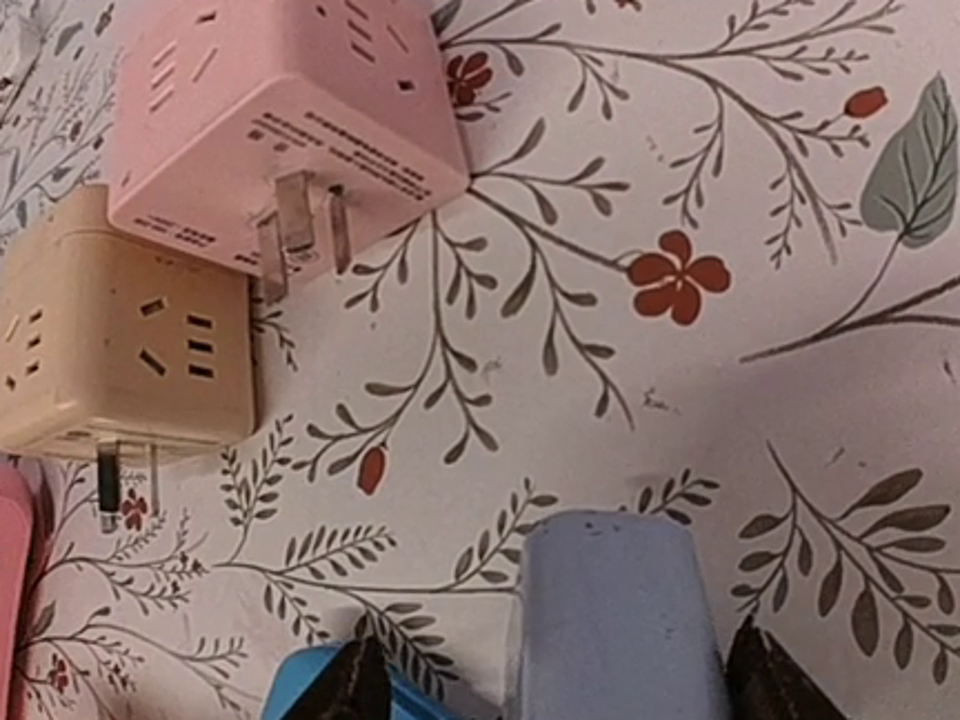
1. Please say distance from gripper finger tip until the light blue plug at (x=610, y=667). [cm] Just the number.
1.4
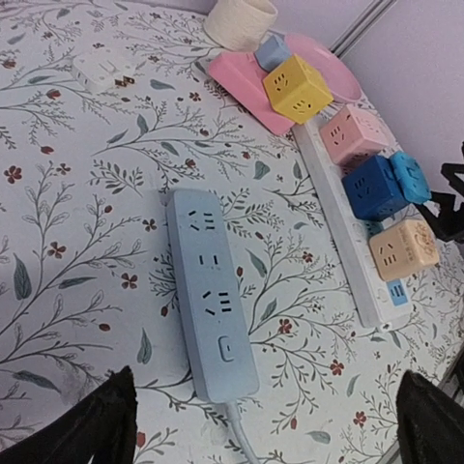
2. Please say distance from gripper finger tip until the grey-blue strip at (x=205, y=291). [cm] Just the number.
15.4
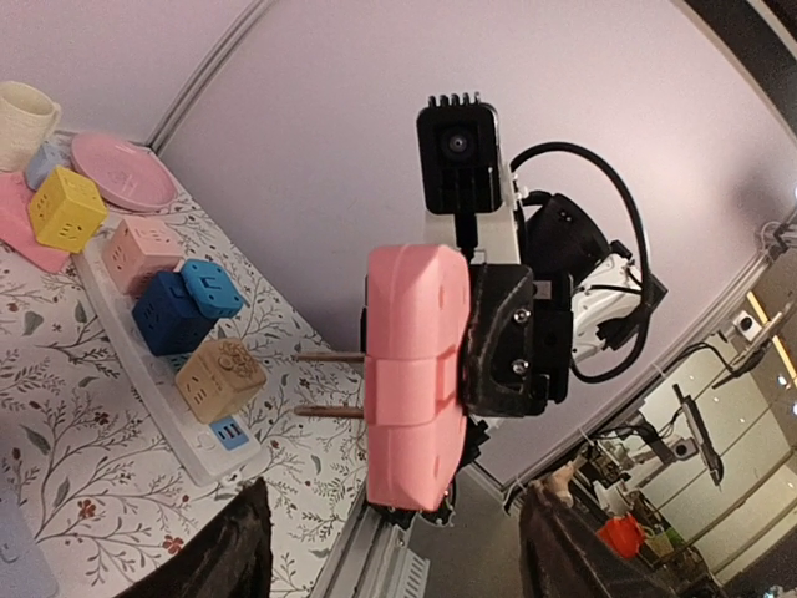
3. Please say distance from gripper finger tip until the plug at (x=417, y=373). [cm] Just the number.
3.6
